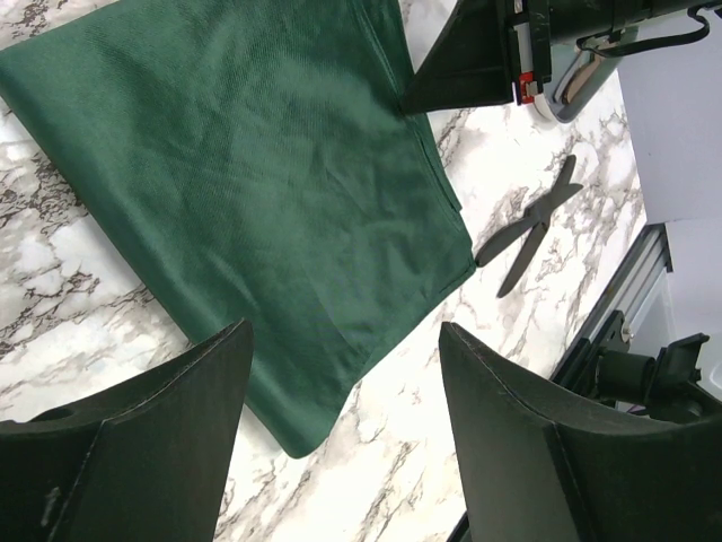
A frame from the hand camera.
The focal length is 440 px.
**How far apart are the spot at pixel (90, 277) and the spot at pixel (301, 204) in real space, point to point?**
~126 millimetres

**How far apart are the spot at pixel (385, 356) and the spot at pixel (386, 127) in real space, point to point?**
~172 millimetres

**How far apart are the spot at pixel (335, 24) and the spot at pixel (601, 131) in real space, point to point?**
~435 millimetres

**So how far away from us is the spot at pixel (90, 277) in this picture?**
The depth is 212 millimetres.

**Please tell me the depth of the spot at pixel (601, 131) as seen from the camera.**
I'd say 576 millimetres.

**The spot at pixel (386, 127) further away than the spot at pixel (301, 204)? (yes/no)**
yes

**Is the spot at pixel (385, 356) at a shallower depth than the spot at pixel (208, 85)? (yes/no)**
no

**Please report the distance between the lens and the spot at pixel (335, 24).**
Maybe 296 millimetres.

